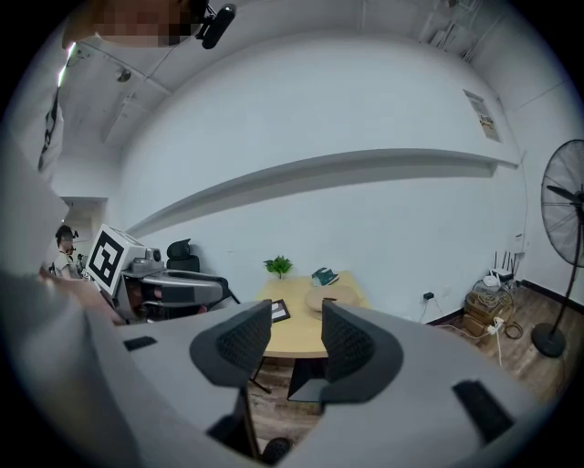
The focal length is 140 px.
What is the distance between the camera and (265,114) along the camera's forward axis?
75.7cm

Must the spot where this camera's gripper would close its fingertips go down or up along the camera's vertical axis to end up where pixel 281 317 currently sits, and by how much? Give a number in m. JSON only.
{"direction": "down", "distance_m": 0.316}

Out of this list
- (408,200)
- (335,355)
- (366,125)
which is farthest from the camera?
(408,200)

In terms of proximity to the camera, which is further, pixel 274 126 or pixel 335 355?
pixel 274 126

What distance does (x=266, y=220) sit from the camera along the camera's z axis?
100.9 centimetres

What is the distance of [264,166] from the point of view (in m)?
0.801

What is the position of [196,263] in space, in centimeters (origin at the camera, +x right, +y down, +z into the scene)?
(-80.7, 25.1, 99.7)

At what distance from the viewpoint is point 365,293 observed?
0.916 m

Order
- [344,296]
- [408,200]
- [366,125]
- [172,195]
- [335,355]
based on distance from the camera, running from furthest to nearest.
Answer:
[172,195]
[408,200]
[366,125]
[344,296]
[335,355]

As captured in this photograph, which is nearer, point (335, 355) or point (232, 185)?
point (335, 355)

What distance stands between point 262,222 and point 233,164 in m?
0.466

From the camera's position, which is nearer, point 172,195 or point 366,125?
point 366,125

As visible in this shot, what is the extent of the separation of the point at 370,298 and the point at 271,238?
2.900 feet

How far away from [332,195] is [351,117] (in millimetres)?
528

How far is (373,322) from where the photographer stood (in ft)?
0.215

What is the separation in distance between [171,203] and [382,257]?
1812 mm

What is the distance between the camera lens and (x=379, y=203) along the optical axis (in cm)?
84.4

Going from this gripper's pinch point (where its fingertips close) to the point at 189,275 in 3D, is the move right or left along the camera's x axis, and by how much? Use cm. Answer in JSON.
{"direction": "left", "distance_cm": 16.6}

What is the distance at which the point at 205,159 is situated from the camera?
87.3 cm

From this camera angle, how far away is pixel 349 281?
0.762m

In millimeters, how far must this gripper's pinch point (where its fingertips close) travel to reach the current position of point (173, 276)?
186

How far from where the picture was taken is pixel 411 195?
0.785 meters

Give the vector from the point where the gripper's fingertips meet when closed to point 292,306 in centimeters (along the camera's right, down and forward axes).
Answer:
(0.3, 31.4, 53.7)

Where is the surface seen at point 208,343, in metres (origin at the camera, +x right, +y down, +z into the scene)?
(-0.033, 0.042, 0.040)

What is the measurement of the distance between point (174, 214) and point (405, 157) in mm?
2182

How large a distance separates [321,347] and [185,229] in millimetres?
1507

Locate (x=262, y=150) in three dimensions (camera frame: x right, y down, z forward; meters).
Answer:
(-0.198, -0.533, 0.791)
